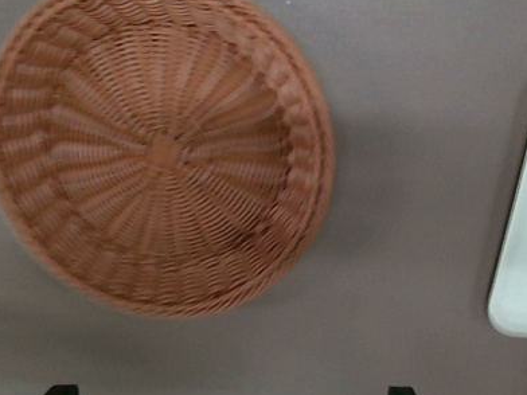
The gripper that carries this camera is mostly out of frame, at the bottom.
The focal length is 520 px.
Q: Robot self-check: advance 23cm in gripper direction; still short of the round reddish-brown wicker basket @ (157,133)?
A: Yes.
Q: For alignment with the round reddish-brown wicker basket @ (157,133), how should the TCP move across and up or down in its own frame?
A: Left 9.2cm / up 8.4cm.
